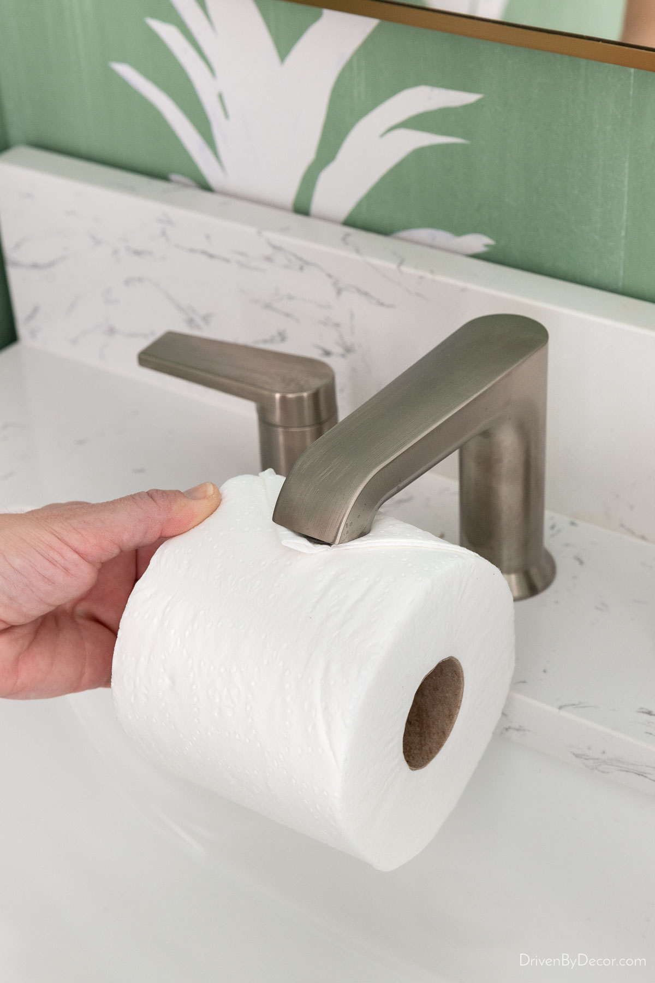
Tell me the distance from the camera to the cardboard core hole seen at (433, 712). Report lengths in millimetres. 576 millimetres
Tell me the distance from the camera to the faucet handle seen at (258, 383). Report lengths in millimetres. 655 millimetres
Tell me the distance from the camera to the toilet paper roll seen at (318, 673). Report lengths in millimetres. 512 millimetres
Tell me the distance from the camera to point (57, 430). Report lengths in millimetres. 812 millimetres
